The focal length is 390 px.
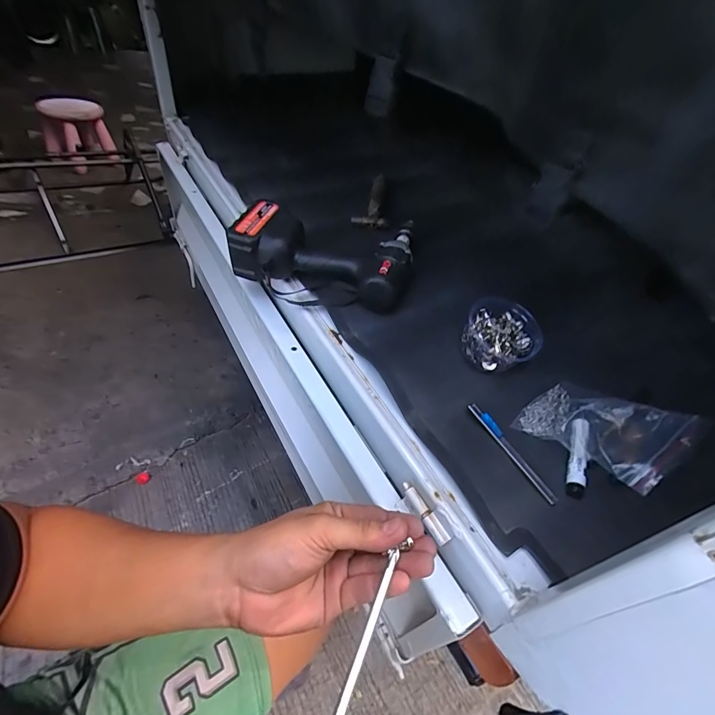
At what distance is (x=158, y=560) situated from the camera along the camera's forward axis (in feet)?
0.960

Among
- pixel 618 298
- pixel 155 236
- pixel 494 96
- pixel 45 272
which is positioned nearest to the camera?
pixel 494 96

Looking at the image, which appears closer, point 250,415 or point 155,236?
point 250,415

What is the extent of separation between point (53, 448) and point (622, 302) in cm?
140.2

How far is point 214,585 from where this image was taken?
0.884 ft

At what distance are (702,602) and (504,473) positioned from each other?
0.218 meters

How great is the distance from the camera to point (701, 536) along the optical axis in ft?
0.587

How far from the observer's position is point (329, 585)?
285 millimetres

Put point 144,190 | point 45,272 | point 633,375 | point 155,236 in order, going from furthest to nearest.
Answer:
point 144,190, point 155,236, point 45,272, point 633,375

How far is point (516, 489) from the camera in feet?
1.309

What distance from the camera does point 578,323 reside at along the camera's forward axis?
631 millimetres

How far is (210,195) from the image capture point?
83.8 cm

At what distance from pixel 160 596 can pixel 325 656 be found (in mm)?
814

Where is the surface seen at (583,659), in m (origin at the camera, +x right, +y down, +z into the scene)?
(0.162, 0.216, 0.280)

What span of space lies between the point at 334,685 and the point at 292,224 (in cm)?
96.6

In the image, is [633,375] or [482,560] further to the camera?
[633,375]

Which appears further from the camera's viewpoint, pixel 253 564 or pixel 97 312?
pixel 97 312

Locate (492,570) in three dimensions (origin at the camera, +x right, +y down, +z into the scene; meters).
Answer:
(0.122, 0.192, 0.355)

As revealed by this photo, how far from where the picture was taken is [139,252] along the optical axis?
1651 millimetres

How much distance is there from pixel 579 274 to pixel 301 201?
20.78 inches

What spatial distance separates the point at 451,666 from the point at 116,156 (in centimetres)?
214.2

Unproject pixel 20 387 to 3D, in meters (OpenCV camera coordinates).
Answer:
(-1.008, 0.089, 1.173)

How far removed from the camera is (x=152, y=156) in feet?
5.766
